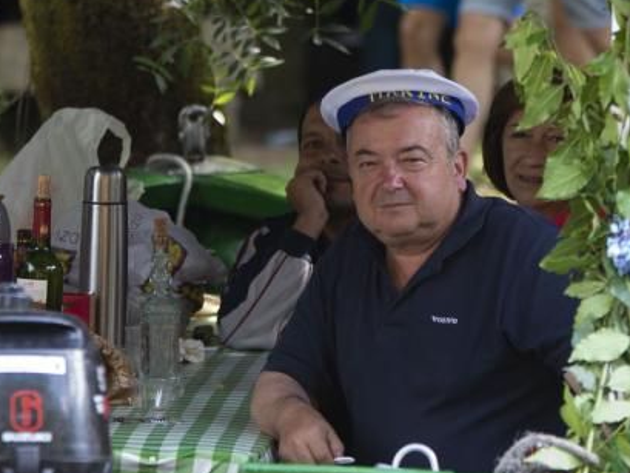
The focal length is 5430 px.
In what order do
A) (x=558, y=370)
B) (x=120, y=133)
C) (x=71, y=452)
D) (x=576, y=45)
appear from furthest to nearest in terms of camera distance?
(x=576, y=45) → (x=120, y=133) → (x=558, y=370) → (x=71, y=452)

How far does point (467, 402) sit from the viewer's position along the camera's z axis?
443 inches

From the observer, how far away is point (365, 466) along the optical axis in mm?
11384

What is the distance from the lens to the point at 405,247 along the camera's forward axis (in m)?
11.6

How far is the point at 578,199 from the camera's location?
1022cm

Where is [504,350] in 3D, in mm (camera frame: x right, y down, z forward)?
(389, 234, 11164)

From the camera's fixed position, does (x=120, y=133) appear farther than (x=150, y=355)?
Yes

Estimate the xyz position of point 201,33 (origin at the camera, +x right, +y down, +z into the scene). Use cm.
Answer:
(-37, -67, 1783)

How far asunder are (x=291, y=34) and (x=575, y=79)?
50.2 feet

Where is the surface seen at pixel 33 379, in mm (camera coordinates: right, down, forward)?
(-464, 236, 8937)

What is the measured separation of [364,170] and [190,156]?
505 centimetres

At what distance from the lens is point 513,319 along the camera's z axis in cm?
1110

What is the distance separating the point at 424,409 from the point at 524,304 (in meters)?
0.35

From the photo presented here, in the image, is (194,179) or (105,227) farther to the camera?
(194,179)

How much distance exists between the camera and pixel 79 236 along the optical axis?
506 inches

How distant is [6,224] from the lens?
11670 millimetres

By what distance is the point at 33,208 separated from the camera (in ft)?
42.8

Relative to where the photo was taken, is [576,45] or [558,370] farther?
[576,45]

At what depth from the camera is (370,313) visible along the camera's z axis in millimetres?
11605

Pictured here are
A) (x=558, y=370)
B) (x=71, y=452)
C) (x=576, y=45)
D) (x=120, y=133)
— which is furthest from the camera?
(x=576, y=45)

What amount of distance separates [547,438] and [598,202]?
0.45 metres

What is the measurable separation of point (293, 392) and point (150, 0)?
6396mm

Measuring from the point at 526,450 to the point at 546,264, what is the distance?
13.9 inches
